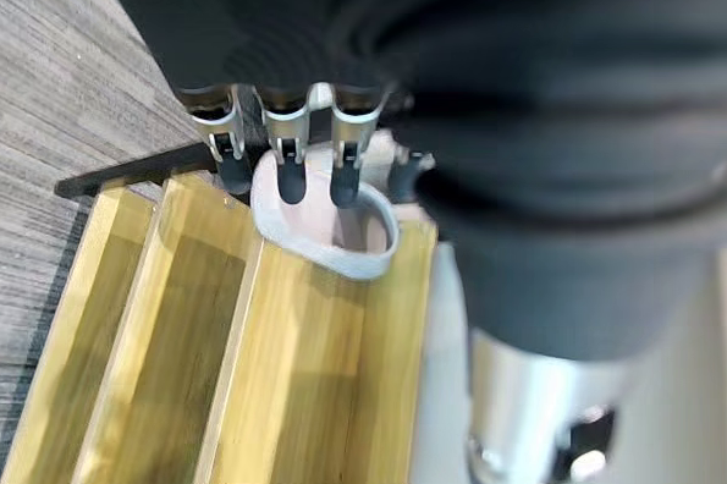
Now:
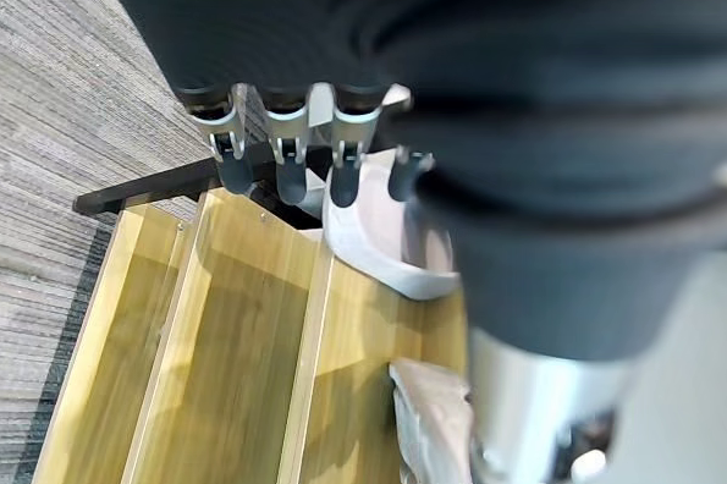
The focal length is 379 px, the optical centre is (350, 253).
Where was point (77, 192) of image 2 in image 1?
[58, 176]
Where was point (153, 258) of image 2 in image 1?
[129, 238]
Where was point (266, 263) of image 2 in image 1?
[229, 245]
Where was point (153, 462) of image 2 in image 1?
[116, 417]
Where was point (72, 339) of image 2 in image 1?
[53, 311]
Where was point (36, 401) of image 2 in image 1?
[20, 366]
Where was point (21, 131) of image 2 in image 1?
[5, 119]
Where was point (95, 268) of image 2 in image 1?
[75, 247]
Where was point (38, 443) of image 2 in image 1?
[20, 403]
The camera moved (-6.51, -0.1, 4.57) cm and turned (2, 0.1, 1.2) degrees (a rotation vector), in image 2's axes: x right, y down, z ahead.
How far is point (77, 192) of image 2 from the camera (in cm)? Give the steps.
In image 1: (58, 176)
Lens distortion: small
Without the rotation = (58, 176) rotated by (-2, -0.1, -1.2) degrees = (57, 196)
Disparity in x = 57 - 77 = -20 px
Pixels from centre = 57 - 350 = -293 px
Depth = (focal length × move right - pixels from centre × move ahead) / disparity = (379 × (-6.51) - (-293) × 4.57) / (-20) = (-2467.29 - (-1339.01)) / (-20) = -1128.28 / (-20) = 56.4 cm
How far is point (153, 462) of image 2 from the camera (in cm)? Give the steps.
In image 1: (116, 417)
Lens distortion: small
Without the rotation = (116, 417) rotated by (-2, -0.1, -1.2) degrees = (115, 438)
Disparity in x = 115 - 153 = -38 px
Pixels from centre = 115 - 350 = -235 px
Depth = (focal length × move right - pixels from centre × move ahead) / disparity = (379 × (-6.51) - (-235) × 4.57) / (-38) = (-2467.29 - (-1073.95)) / (-38) = -1393.34 / (-38) = 36.7 cm
